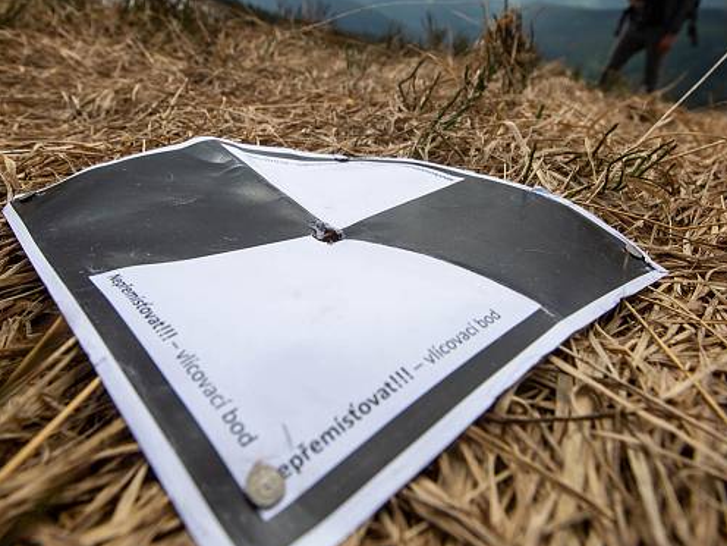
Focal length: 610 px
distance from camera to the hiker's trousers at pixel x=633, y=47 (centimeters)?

483.4

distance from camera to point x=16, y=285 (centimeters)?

150.4

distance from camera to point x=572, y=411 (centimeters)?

135.1

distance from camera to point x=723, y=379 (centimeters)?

140.0

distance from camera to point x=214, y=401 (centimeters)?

129.3

